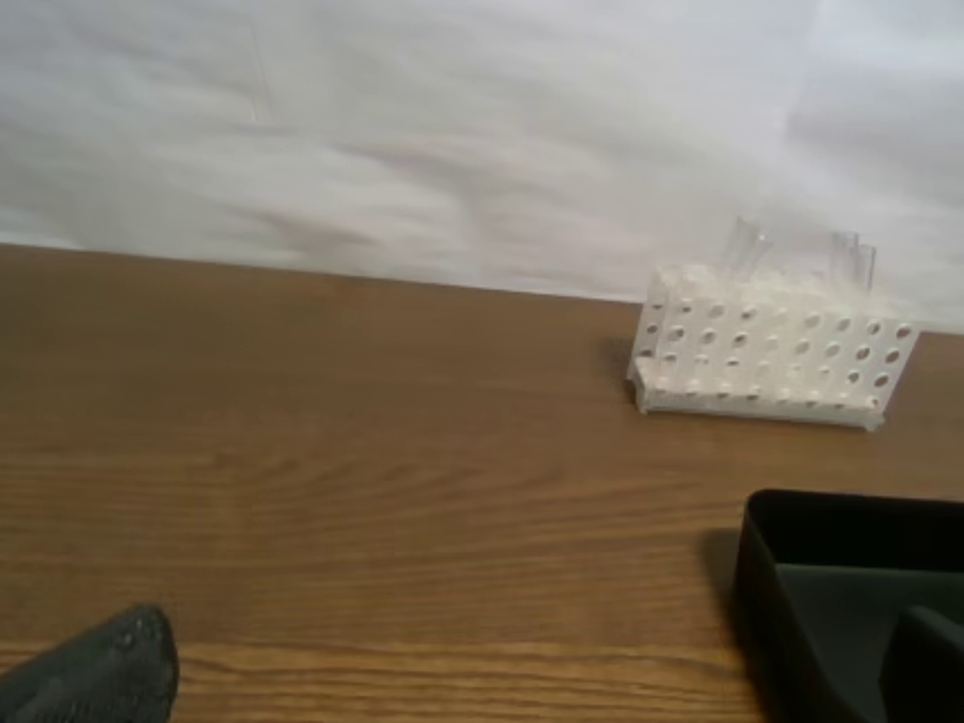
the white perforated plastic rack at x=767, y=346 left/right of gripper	right
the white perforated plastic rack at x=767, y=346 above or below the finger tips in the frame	above
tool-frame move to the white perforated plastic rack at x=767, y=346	right 5.4 inches, down 4.7 inches, forward 14.9 inches
